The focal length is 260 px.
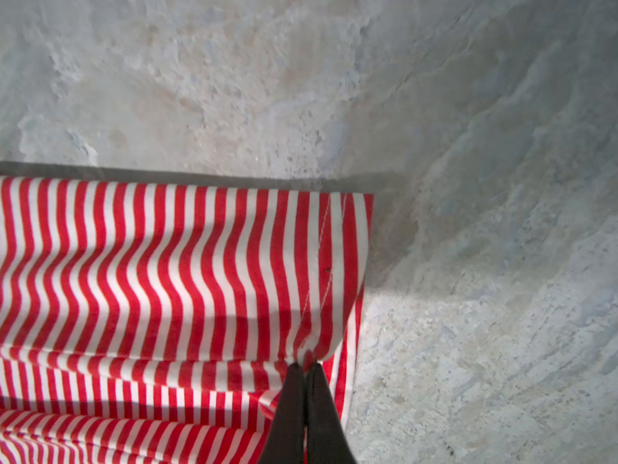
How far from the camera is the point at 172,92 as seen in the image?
113mm

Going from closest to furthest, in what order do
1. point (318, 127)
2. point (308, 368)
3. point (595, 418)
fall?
point (308, 368), point (318, 127), point (595, 418)

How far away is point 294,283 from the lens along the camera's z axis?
117mm

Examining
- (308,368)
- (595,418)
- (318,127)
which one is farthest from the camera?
(595,418)

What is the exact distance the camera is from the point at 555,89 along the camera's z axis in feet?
0.339

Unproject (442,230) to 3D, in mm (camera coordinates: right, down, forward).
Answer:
(59, -1, 118)

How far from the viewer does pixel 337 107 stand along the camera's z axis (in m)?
0.110

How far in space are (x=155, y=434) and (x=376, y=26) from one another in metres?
0.211

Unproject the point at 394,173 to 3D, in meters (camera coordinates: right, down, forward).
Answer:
(0.037, -0.024, 0.114)

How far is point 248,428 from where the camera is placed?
2.55 inches

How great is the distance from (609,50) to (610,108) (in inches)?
0.78

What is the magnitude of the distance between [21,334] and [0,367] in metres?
0.030

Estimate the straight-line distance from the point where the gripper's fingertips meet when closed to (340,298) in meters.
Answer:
0.033

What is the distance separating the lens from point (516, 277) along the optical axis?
0.120 metres

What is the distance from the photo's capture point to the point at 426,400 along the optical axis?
0.137 metres

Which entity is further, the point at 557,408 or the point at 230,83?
the point at 557,408

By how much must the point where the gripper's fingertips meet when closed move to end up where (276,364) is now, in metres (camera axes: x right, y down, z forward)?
(-0.012, 0.008, 0.026)

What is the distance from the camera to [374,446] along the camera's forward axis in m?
0.145

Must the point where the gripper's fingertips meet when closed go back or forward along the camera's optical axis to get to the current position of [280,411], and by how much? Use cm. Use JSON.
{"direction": "back", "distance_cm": 2.9}

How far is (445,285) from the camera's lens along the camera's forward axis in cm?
12.3

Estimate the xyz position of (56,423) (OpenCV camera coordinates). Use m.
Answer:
(-0.138, 0.097, 0.141)

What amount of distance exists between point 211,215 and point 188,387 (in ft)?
0.261

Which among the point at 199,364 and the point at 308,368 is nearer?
the point at 308,368

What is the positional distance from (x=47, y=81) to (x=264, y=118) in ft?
0.334

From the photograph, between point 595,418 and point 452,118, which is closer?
point 452,118

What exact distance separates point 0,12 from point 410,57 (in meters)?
0.178

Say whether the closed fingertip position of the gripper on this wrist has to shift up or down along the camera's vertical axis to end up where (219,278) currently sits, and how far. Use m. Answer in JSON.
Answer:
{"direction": "up", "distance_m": 0.029}
